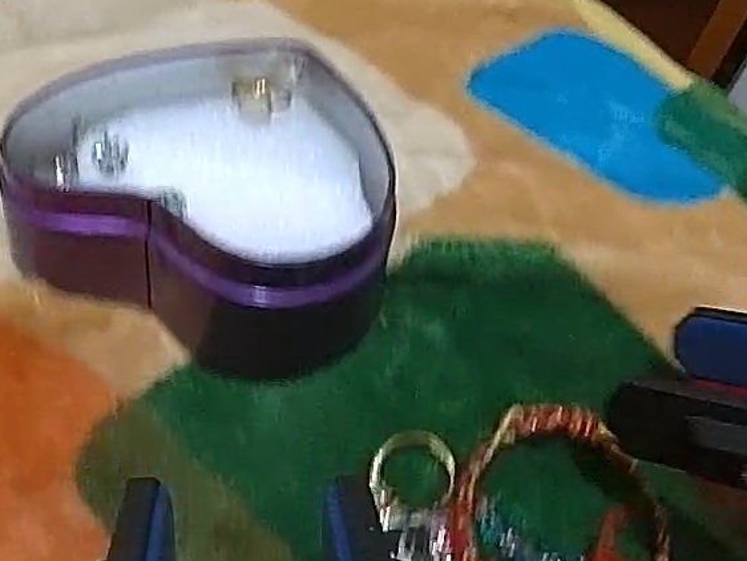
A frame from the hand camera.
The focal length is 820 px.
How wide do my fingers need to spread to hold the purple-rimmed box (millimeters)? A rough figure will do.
95 millimetres
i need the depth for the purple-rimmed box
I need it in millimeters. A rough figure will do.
181 millimetres
